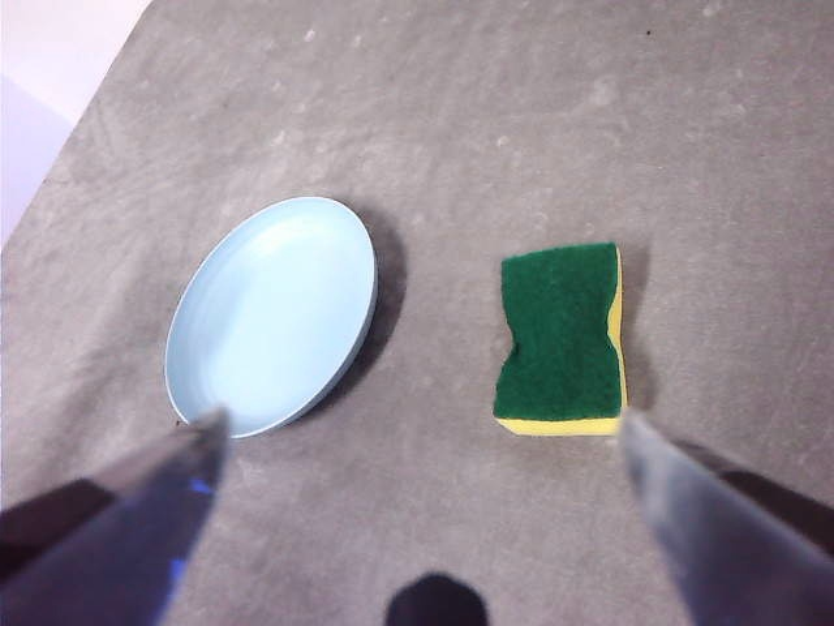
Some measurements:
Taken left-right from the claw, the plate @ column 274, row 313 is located 122 millimeters to the left.
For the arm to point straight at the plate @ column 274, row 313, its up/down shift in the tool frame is 101 millimeters down.
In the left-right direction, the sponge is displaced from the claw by 69 millimeters to the right.
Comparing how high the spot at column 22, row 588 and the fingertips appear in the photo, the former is lower.
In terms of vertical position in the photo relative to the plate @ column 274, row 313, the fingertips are further down.
